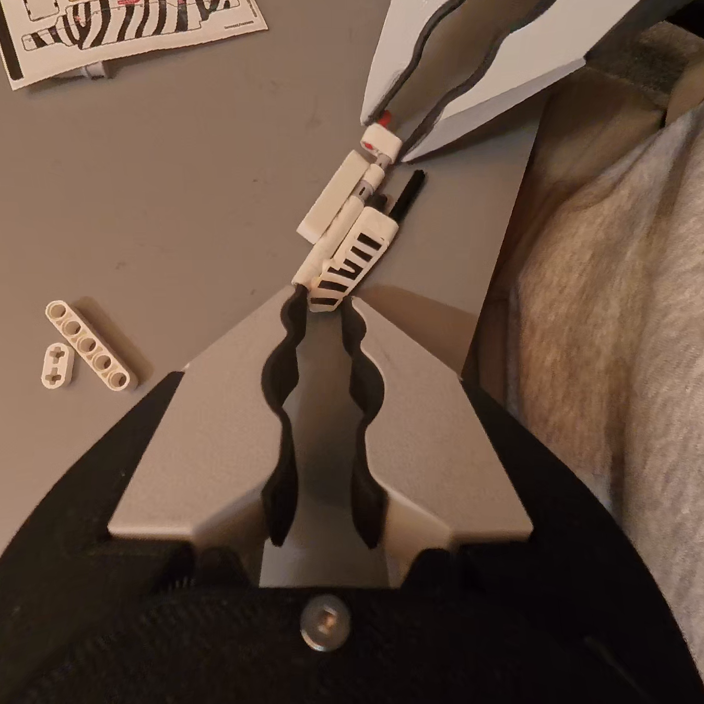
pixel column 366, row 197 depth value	16 cm
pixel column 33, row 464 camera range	13 cm
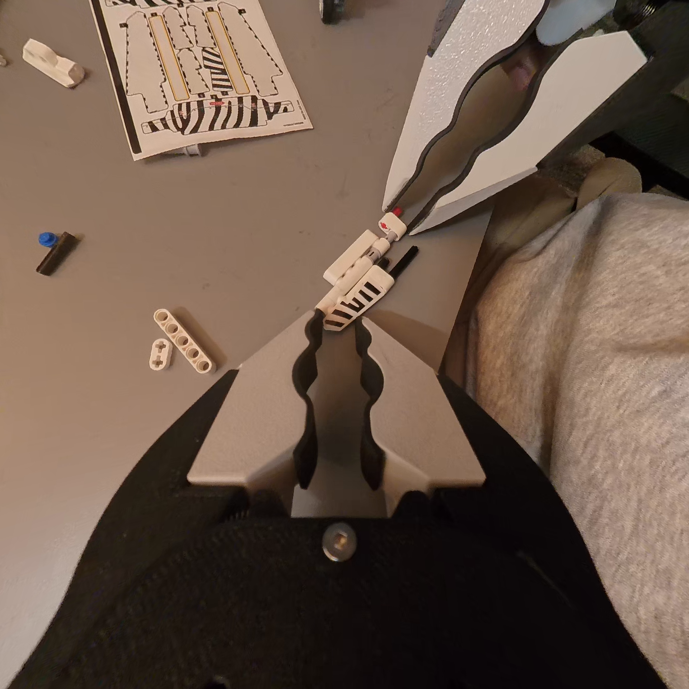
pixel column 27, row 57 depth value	17 cm
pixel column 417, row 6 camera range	22 cm
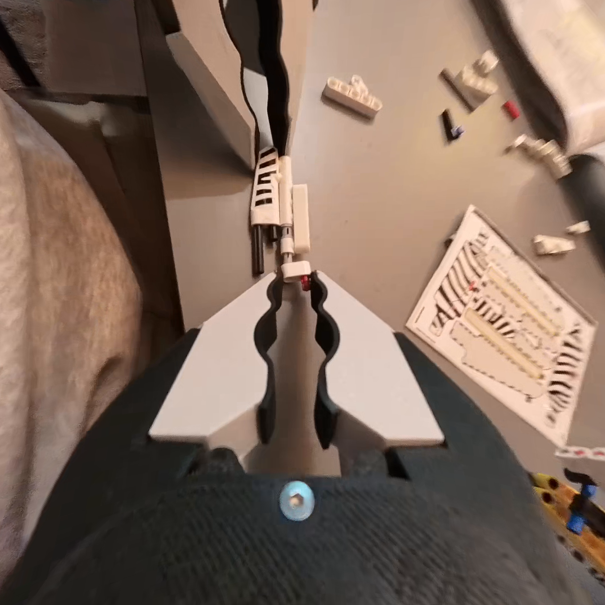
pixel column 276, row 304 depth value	12 cm
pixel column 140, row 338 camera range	16 cm
